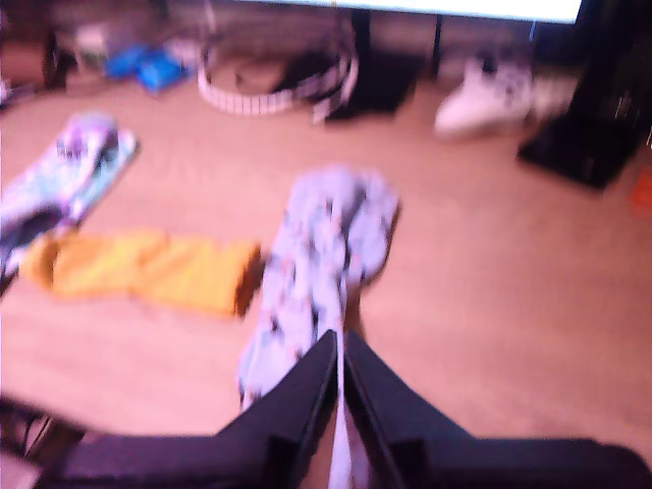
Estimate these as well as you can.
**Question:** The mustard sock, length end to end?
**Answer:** 8.0 in.

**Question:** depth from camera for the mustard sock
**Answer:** 15.8 in.

